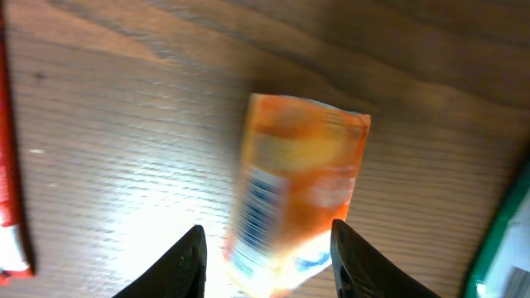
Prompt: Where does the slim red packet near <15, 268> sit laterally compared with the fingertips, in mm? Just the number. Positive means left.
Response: 122

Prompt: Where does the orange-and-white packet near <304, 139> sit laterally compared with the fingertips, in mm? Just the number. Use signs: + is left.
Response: -15

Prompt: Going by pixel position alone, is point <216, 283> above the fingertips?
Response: no

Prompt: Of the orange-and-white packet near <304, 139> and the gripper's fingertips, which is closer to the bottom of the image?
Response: the gripper's fingertips

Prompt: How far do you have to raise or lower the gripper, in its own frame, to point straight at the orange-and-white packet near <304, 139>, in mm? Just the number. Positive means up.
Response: 33

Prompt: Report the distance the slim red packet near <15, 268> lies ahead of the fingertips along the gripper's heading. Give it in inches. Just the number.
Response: 0.9

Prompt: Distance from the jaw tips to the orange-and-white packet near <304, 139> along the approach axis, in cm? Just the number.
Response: 2.0

